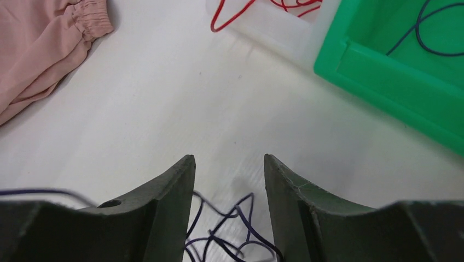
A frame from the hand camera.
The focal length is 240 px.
**The green tray near (410, 82) is fixed in place; which horizontal direction should the pink cloth near (50, 28) be shifted to reach it?
A. right B. left**
A. right

**If someone dragged the pink cloth near (50, 28) to the green tray near (410, 82), would that drag bring the object closer to the camera or farther from it?
A. farther B. closer**
B. closer

**Relative to the photo, should the pink cloth near (50, 28) be pushed down or up so it arrives at the green tray near (410, 82)?
A. down B. up**
A. down

